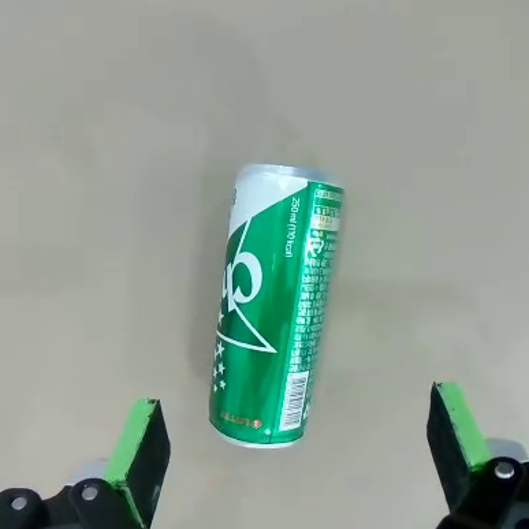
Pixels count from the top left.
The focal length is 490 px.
Question: Report the longest visible dimension of the can. Measure in inches.
Answer: 5.4

Question: Any idea how wide the can is? Measure in inches.
Answer: 1.9

Question: The table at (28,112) is how far from the camera? Measure in inches.
Answer: 10.8

Question: distance between the can at (278,304) and the table? Measure in inches.
Answer: 7.6

